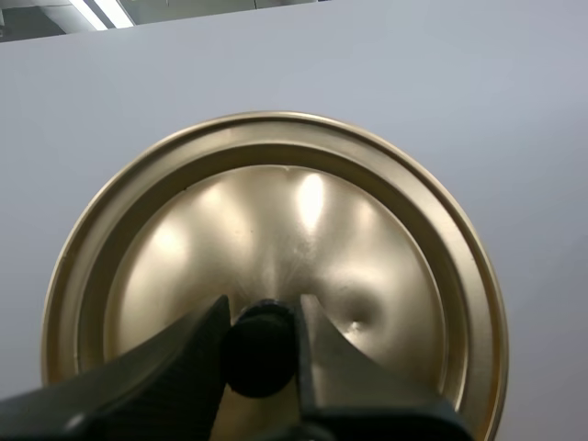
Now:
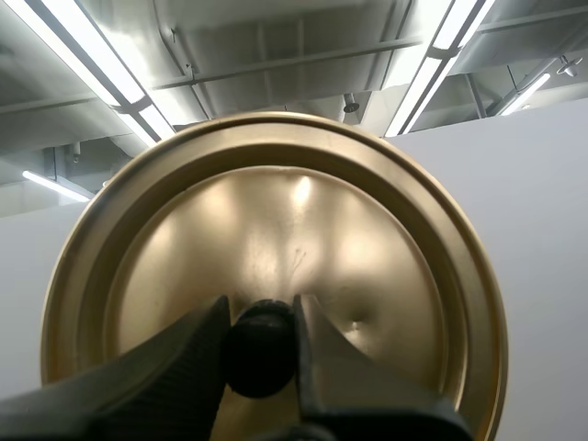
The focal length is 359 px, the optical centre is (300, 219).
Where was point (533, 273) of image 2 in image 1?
[498, 164]
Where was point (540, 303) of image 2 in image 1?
[500, 194]
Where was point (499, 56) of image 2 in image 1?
out of view
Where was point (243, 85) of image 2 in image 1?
out of view
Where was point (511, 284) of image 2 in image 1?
[475, 173]
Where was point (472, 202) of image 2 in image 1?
[450, 83]
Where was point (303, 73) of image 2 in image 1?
out of view
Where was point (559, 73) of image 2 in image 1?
out of view
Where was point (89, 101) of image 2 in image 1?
out of view
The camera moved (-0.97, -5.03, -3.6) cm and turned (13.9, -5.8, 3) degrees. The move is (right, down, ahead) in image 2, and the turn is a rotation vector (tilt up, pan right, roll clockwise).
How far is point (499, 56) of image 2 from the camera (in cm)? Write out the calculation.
In image 1: out of view, so can't triangulate
Estimated depth ≈ 274.7 cm
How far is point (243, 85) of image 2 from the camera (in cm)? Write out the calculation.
In image 1: out of view, so can't triangulate
Estimated depth ≈ 246.1 cm
